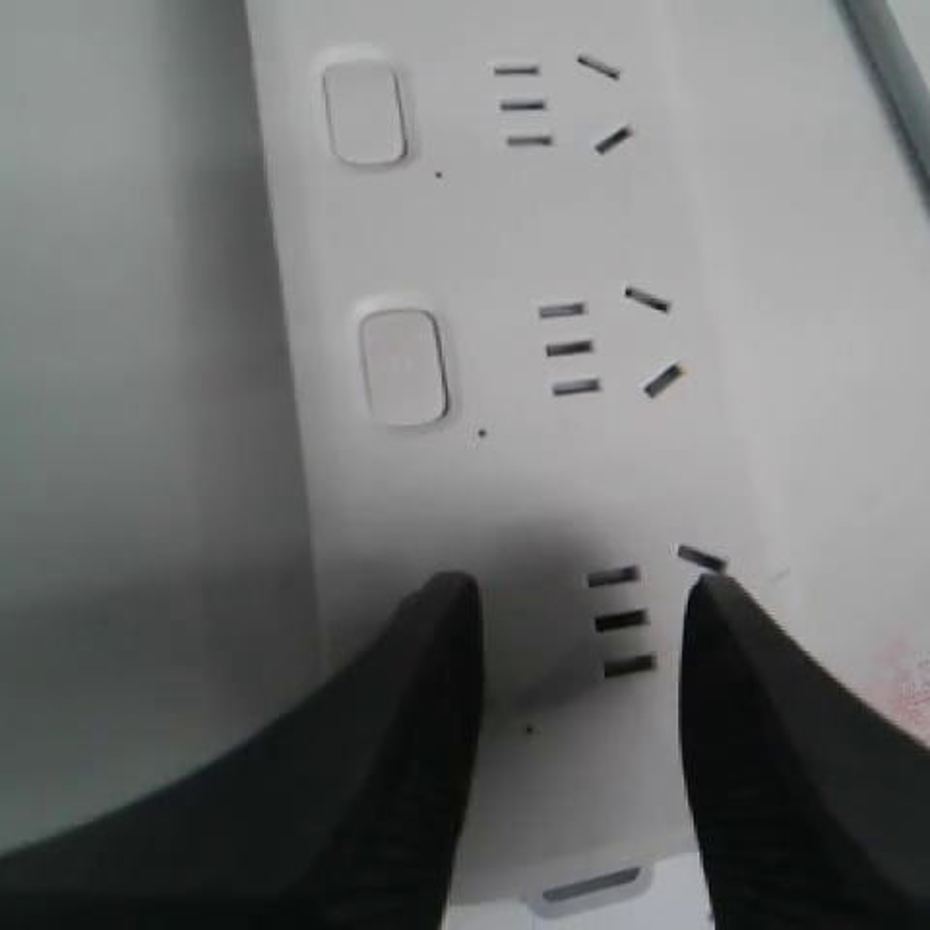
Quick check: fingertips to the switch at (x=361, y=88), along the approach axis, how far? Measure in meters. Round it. The switch at (x=361, y=88): 0.07 meters.
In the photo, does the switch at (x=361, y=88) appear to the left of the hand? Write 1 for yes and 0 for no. 1
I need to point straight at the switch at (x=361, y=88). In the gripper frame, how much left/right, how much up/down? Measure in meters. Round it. Move 0.04 meters to the left and 0.07 meters up.
